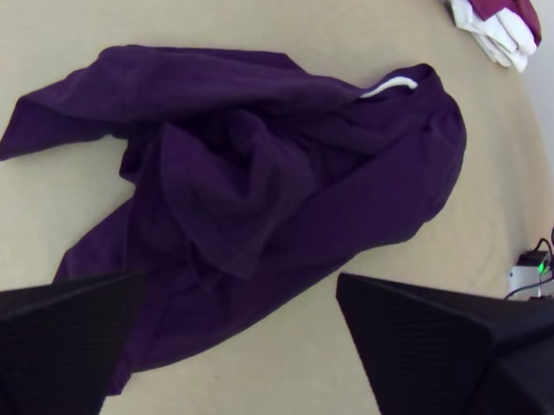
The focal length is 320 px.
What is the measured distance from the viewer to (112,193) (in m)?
0.241

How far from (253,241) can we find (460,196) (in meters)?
0.338

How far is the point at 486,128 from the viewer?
43.6cm

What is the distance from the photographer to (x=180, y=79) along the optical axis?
0.607ft

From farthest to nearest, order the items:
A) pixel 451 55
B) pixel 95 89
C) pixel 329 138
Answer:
pixel 451 55
pixel 329 138
pixel 95 89

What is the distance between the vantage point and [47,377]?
0.156 feet

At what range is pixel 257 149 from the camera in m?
0.170

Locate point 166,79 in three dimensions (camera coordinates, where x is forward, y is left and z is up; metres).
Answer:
(0.181, 0.067, 0.080)

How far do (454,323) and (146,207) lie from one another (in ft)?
0.593

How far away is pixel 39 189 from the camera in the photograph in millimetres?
217

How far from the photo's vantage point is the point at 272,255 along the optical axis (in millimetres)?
252

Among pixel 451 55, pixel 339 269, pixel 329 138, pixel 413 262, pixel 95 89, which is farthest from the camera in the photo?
pixel 451 55

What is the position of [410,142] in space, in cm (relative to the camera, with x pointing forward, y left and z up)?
(31.2, -13.9, 6.5)

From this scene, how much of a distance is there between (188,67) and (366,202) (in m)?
0.187

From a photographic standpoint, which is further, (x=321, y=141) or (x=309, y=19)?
(x=309, y=19)

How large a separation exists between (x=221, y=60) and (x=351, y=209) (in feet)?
0.534

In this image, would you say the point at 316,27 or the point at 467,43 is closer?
the point at 316,27

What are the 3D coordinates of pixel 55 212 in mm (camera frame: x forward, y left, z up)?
(222, 181, -5)

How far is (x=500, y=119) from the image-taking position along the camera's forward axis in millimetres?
459

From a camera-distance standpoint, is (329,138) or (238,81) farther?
(329,138)

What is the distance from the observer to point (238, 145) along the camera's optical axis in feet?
0.606

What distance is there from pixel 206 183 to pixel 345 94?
0.512 ft

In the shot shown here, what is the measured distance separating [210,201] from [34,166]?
0.584 ft
